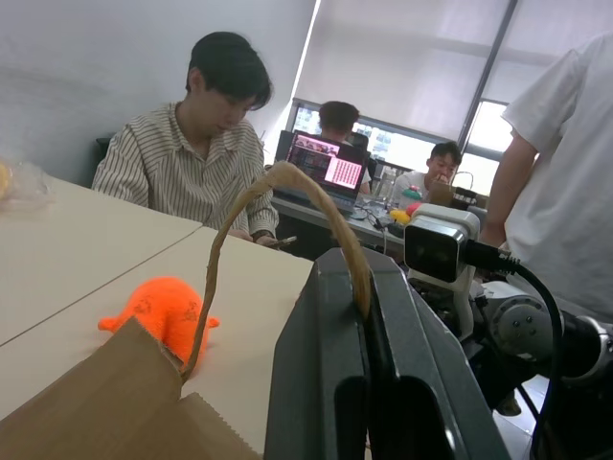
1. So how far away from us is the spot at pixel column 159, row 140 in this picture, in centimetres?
~96.2 cm.
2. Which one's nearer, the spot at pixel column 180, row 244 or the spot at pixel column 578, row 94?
The spot at pixel column 180, row 244.
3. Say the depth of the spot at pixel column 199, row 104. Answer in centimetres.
~90.4 cm.
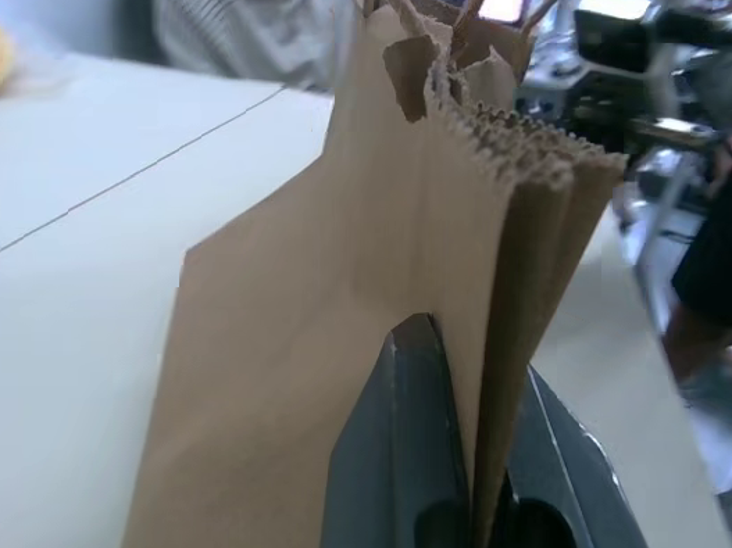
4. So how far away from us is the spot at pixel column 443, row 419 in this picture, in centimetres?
~6.3 cm.
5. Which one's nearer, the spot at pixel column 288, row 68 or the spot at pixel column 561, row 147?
The spot at pixel column 561, row 147.
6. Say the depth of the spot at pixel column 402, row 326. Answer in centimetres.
~8.5 cm.
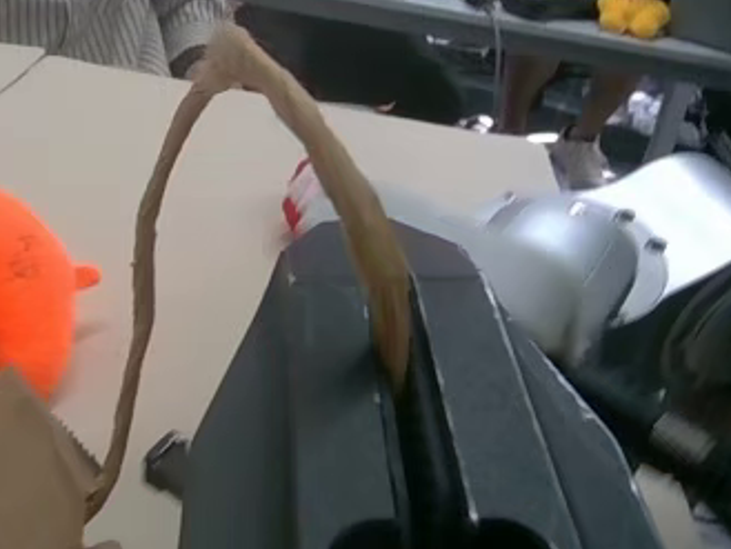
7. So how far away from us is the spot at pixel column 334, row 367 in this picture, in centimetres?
~6.6 cm.
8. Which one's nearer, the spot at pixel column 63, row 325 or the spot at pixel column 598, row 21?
The spot at pixel column 63, row 325.
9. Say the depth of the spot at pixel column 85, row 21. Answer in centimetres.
~97.6 cm.
